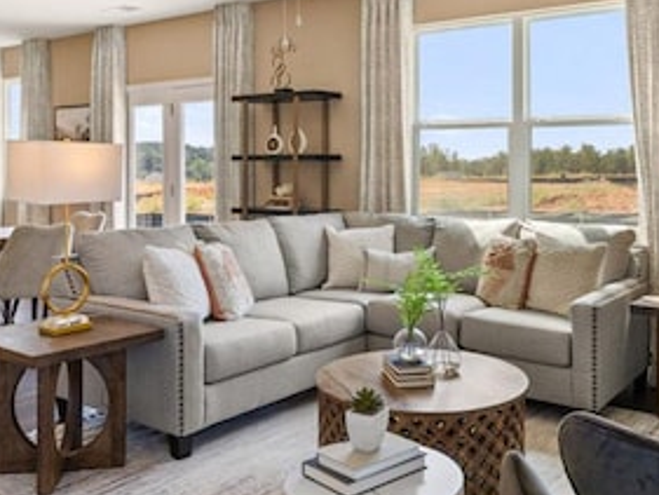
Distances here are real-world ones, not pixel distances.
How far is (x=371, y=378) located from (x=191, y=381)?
0.87 m

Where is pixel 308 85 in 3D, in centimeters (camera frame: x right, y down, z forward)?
(-16, -132, 610)

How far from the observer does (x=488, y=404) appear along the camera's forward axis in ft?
8.88

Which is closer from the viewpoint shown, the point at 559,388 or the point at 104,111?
the point at 559,388

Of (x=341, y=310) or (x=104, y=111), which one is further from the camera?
(x=104, y=111)

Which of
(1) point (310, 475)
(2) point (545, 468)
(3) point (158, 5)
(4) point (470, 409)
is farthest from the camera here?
(3) point (158, 5)

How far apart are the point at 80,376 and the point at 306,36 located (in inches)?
140

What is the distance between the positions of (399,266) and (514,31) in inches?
70.5

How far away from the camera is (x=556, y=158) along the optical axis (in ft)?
16.0

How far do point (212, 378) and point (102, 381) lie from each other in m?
0.50

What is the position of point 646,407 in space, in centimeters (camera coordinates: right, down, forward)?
(170, 85, 399)

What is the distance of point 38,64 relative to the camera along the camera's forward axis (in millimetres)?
8239

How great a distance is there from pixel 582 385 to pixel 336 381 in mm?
1407

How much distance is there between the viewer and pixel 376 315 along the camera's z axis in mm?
4384

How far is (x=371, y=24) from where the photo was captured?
5475mm

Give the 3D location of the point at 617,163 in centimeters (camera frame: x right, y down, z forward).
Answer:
(183, -53, 461)

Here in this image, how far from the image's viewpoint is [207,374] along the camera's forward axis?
350 centimetres

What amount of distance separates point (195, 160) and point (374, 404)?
18.2ft

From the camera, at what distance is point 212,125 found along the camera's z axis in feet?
22.8

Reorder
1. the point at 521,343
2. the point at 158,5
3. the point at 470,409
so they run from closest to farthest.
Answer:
the point at 470,409
the point at 521,343
the point at 158,5

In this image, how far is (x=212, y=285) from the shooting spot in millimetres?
3969

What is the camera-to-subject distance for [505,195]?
16.8 ft

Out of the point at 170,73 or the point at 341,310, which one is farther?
the point at 170,73
